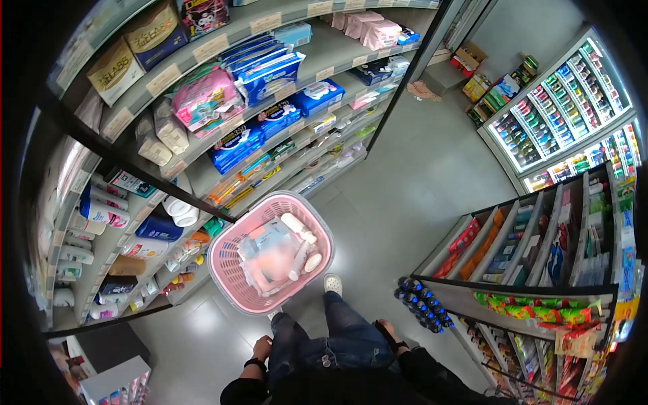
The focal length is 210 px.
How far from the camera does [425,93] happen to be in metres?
1.685

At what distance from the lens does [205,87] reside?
0.280m

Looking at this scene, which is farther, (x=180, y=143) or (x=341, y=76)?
(x=341, y=76)

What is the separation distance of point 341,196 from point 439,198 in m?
0.811

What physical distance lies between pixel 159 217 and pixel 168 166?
0.743ft

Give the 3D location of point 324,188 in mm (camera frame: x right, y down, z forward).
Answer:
(-69, -158, 1367)

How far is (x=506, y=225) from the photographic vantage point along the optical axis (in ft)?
2.816

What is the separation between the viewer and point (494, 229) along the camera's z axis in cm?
101.8

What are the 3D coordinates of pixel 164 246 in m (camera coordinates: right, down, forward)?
(-0.603, 0.123, 0.539)

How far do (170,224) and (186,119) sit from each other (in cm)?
40.9

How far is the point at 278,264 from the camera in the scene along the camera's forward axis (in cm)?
70.5

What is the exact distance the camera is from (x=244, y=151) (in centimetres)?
50.9

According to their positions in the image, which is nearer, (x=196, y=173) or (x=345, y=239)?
(x=196, y=173)

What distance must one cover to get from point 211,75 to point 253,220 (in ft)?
1.727

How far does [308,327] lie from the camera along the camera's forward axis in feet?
3.913

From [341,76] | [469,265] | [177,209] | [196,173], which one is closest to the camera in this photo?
[177,209]

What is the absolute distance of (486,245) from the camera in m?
0.991

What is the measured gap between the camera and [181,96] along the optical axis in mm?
273

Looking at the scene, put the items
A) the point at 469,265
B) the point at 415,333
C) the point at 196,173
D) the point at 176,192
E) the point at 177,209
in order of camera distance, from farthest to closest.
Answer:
the point at 415,333
the point at 469,265
the point at 196,173
the point at 177,209
the point at 176,192

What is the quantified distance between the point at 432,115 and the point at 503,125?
0.801 meters

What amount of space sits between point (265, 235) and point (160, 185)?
0.459m

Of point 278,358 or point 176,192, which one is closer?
point 176,192

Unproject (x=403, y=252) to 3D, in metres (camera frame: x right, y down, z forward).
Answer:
(0.526, 0.311, 1.530)
